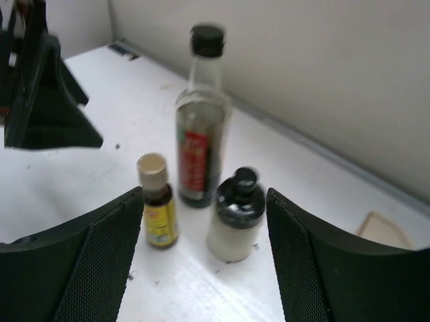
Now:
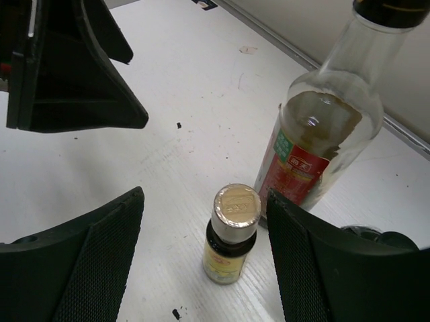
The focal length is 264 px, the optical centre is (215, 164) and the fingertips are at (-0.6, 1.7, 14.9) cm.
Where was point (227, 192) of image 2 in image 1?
[145, 158]
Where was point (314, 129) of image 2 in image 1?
[195, 119]
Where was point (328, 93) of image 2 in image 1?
[197, 97]
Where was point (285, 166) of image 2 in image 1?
[186, 148]
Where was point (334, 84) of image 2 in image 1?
[198, 92]
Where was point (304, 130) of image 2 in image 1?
[191, 121]
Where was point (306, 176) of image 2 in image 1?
[200, 150]
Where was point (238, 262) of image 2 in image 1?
[164, 213]
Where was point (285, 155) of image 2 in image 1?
[185, 140]
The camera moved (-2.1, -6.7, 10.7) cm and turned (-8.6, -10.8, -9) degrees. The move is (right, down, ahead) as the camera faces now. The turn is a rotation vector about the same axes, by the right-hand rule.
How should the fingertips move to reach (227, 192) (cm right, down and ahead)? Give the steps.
Match in image 1: (145, 158)
Lens distortion: small
Without the rotation = (145, 158) rotated by (8.6, 10.8, 9) degrees = (200, 112)
Parallax in y = 112 - 192 = -80 px
Pixels from centre = 112 - 164 = -52 px
Depth = (focal length * move down - pixels from centre * move ahead) / parallax = (264 * (-6.7) - (-52) * 10.7) / (-80) = (-1768.8 - (-556.4)) / (-80) = -1212.4 / (-80) = 15.2 cm
Right of the camera = (x - centre x) * depth / focal length = (227 - 215) * 15.2 / 264 = 0.7 cm
Down from the camera = (y - centre y) * depth / focal length = (192 - 164) * 15.2 / 264 = 1.6 cm
From the fingertips = (right, down, depth) - fingertips = (0.7, 1.6, 15.2) - (-0.6, 1.7, 14.9) = (1.3, -0.1, 0.3) cm
If I closed now, would that point be between the fingertips? yes
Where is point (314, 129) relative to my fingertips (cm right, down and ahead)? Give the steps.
Match in image 1: (195, 119)
Lens distortion: small
Without the rotation = (195, 119) rotated by (8.6, 10.8, 9) degrees = (256, 78)
Parallax in x = 256 - 314 = -58 px
Pixels from centre = 256 - 215 = 41 px
Depth = (focal length * move right - pixels from centre * move ahead) / parallax = (264 * (-2.1) - 41 * 10.7) / (-58) = (-554.4 - 438.7) / (-58) = -993.1 / (-58) = 17.1 cm
Right of the camera = (x - centre x) * depth / focal length = (314 - 215) * 17.1 / 264 = 6.4 cm
Down from the camera = (y - centre y) * depth / focal length = (129 - 164) * 17.1 / 264 = -2.3 cm
From the fingertips = (right, down, depth) - fingertips = (6.4, -2.3, 17.1) - (-0.6, 1.7, 14.9) = (7.0, -4.0, 2.2) cm
If I closed now, would that point be between the fingertips? no
